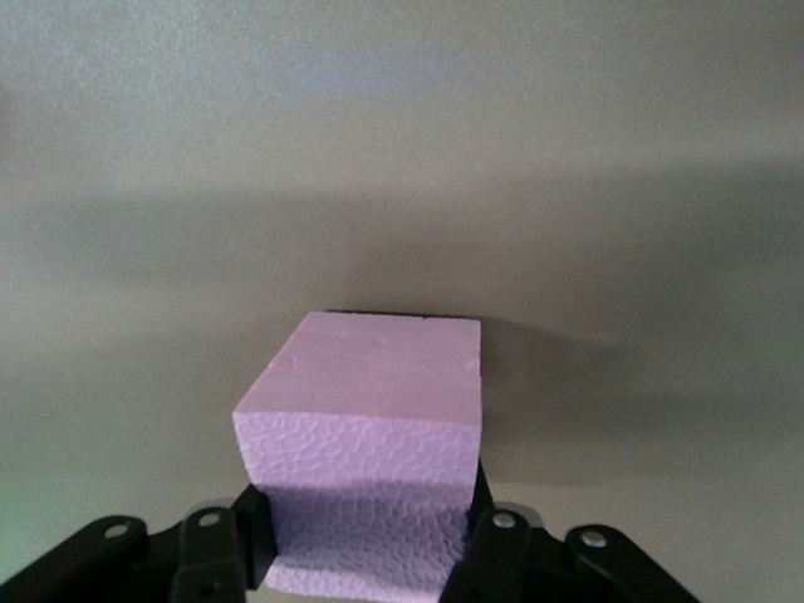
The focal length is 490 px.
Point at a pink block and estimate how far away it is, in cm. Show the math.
Position in the image: (358, 421)
Edge pixels: (242, 450), (476, 463)
Span in pixels = sqrt((476 - 242)^2 + (463 - 450)^2) = 234 px
True span ≈ 5.8 cm
Depth = focal length * true span / span in pixels = 490 * 5.8 / 234 = 12.1 cm
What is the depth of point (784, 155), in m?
0.144
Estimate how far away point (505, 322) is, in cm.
17.2
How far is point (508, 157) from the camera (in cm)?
15.1
